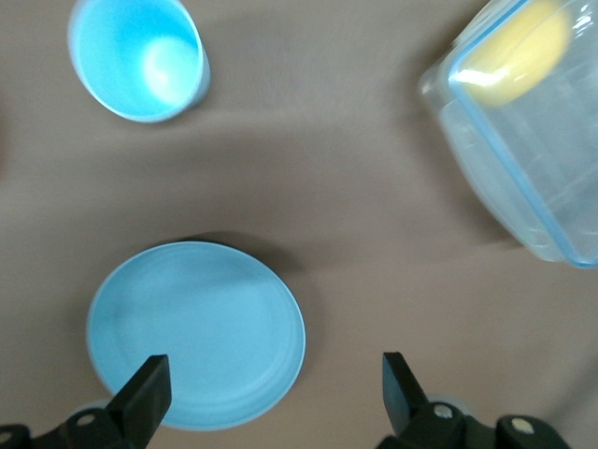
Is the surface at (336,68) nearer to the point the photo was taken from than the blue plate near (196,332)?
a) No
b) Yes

b

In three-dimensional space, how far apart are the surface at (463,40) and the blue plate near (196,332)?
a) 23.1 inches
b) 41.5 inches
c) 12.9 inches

c

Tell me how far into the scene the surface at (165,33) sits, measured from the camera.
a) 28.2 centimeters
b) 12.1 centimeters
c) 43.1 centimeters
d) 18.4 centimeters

a

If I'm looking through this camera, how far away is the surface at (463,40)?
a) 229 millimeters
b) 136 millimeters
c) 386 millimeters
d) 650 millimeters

a

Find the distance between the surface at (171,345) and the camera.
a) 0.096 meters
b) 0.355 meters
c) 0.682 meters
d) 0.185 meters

b

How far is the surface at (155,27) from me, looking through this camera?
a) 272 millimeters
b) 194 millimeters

a

